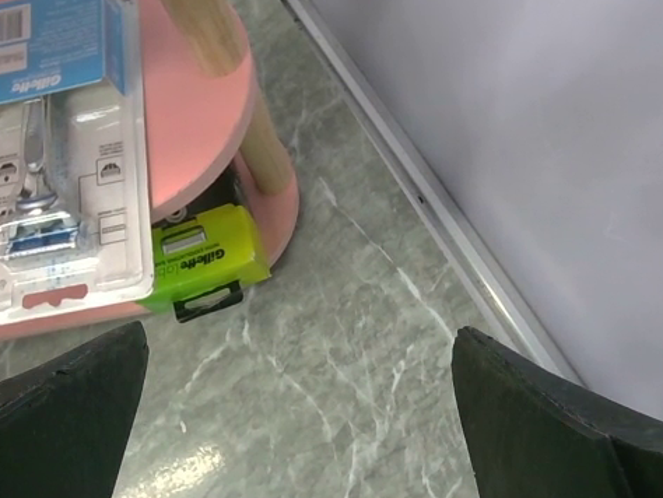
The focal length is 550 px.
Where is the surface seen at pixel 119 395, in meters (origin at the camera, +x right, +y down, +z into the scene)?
(-0.050, 0.035, 0.127)

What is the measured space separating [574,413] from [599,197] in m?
0.259

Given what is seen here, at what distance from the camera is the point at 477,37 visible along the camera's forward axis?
343mm

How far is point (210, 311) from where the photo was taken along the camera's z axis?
0.412m

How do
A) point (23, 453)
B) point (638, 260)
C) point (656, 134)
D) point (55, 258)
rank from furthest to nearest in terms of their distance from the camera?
point (638, 260)
point (55, 258)
point (656, 134)
point (23, 453)

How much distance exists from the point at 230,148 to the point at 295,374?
21.5 centimetres

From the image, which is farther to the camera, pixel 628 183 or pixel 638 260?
pixel 638 260

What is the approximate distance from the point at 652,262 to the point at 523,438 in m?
0.245

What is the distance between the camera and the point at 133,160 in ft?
0.979

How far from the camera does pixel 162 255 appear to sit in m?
0.403

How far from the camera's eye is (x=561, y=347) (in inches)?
17.95

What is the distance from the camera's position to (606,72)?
0.847 feet

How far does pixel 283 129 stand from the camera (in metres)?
0.523

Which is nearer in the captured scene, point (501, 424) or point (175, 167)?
point (501, 424)

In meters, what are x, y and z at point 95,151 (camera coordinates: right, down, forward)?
(-0.131, -0.054, 0.302)

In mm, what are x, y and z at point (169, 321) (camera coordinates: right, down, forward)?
(-141, 63, 472)

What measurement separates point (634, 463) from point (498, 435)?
0.049m

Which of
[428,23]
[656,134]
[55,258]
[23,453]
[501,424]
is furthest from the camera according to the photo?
[428,23]

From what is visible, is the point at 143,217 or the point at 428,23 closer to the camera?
the point at 143,217

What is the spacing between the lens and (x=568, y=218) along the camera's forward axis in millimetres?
355

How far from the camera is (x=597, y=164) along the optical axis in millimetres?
299

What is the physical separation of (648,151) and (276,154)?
0.251m

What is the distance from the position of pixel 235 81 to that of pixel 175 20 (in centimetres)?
4.7
